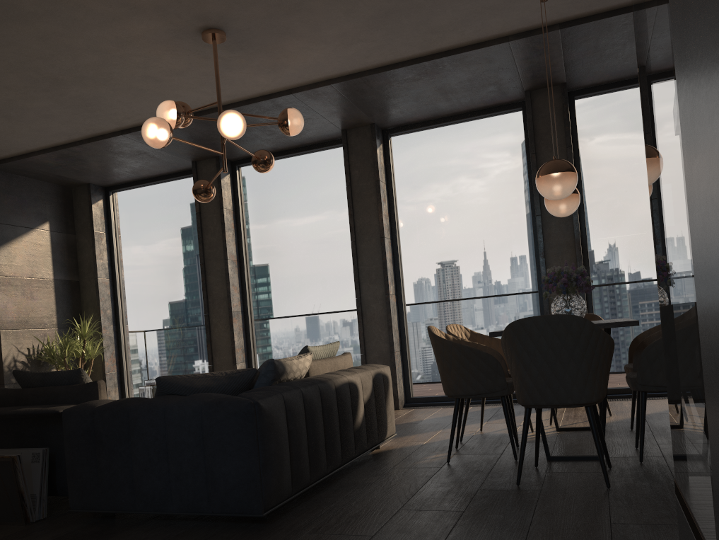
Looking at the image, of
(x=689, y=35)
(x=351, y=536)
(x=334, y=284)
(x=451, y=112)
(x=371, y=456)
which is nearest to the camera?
(x=689, y=35)

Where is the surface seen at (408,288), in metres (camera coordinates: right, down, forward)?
(0.53, 0.20, 6.76)

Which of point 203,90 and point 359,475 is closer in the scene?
point 359,475

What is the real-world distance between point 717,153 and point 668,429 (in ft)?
14.2

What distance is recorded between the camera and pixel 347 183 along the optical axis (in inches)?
267

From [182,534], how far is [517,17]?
4.19 metres

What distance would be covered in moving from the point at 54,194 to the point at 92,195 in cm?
45

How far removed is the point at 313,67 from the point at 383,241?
195 centimetres

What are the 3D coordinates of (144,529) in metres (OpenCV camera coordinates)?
(-1.00, 1.20, 2.81)

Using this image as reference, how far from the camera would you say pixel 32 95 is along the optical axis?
17.7 feet

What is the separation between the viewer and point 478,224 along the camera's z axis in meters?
6.54

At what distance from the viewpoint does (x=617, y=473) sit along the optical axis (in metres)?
3.11

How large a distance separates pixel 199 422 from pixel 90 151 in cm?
497

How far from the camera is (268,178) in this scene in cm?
745

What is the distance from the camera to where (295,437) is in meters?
2.95

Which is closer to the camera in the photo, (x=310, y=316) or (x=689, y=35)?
(x=689, y=35)

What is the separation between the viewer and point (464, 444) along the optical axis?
4.21 m

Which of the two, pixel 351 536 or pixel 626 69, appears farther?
pixel 626 69

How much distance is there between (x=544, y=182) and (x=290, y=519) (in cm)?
235

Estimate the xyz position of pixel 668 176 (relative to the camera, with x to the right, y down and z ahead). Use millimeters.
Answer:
(323, -97, 663)

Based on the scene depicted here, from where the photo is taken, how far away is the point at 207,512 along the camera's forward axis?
8.94 feet

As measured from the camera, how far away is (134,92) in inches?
218

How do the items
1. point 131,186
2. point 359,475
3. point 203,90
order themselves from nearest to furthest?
point 359,475 < point 203,90 < point 131,186
